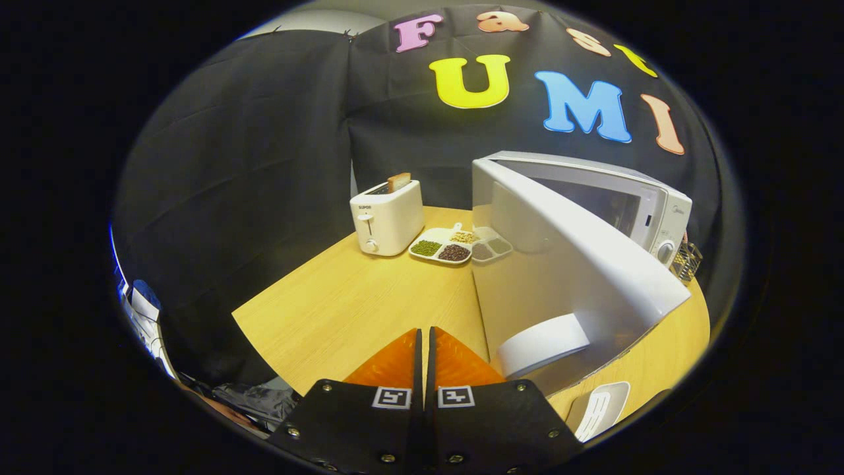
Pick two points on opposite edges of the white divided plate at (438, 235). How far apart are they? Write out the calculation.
Real span ≈ 13.5 cm
Edges: (410, 253), (460, 242)
Apparent span = √((460 - 410)² + (253 - 242)²) = 51 px
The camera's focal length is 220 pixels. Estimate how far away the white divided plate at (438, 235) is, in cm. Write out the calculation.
Depth = focal length · real span / apparent span = 220 · 13.5 / 51 = 58.2 cm
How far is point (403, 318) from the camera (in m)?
0.34
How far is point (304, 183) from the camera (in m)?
0.75
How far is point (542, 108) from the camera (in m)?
0.52
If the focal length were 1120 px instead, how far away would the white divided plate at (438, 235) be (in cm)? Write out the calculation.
Depth = focal length · real span / apparent span = 1120 · 13.5 / 51 = 296.5 cm
